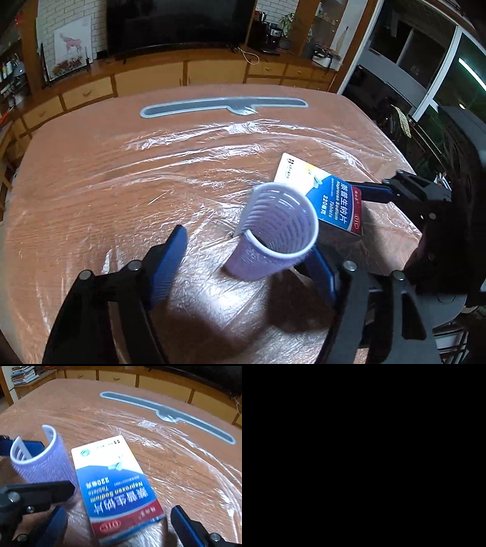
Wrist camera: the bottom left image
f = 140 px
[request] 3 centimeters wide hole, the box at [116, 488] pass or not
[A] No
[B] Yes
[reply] [A]
